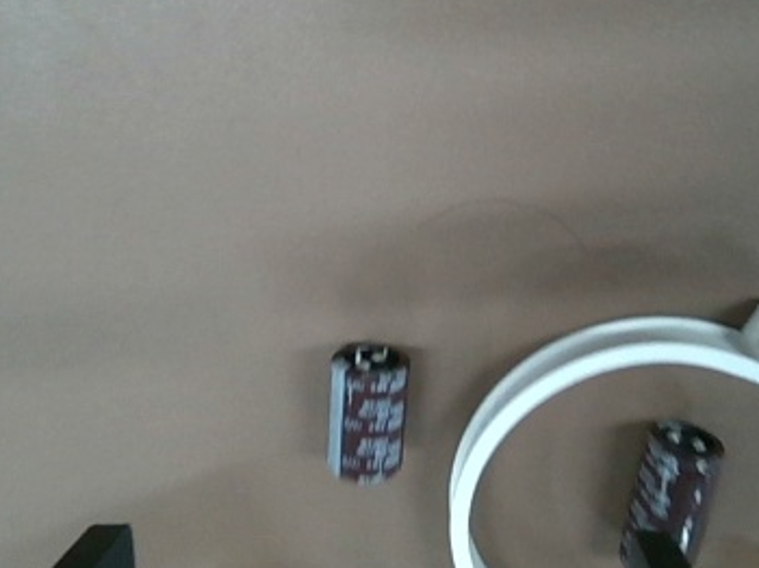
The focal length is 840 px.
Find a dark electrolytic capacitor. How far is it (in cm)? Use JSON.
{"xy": [367, 371], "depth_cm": 30.9}
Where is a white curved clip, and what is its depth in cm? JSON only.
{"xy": [753, 354], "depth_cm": 31.7}
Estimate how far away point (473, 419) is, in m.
0.341
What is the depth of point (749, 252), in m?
0.324
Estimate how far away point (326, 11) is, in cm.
29.5
